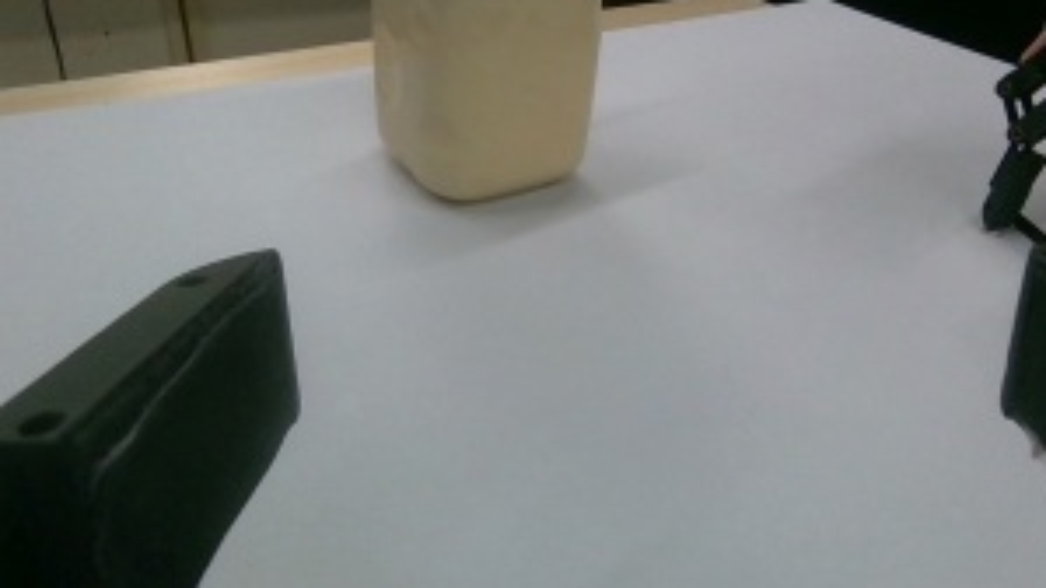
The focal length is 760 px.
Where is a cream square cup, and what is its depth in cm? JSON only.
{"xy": [484, 12], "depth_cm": 28.3}
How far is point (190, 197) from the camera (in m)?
0.316
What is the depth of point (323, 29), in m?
1.560
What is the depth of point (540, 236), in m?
0.318
